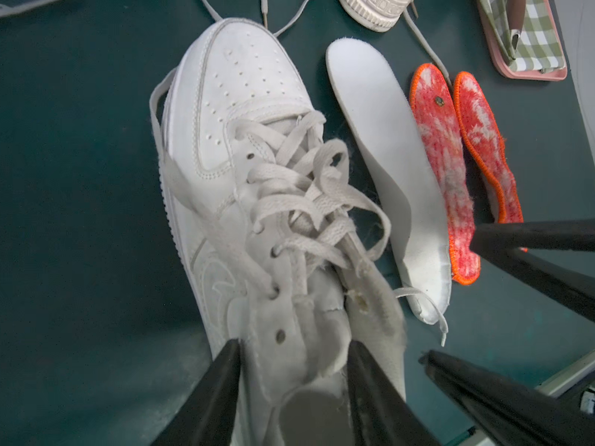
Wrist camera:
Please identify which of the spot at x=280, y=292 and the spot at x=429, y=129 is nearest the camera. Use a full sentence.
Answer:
From the camera's viewpoint, the closer of the spot at x=280, y=292 and the spot at x=429, y=129 is the spot at x=280, y=292.
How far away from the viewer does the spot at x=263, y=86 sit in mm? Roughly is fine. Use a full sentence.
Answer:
The range from the camera to the spot at x=263, y=86 is 136 millimeters.
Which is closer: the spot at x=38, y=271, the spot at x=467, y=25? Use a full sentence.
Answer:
Of the spot at x=38, y=271 and the spot at x=467, y=25, the one in front from the camera's view is the spot at x=38, y=271.
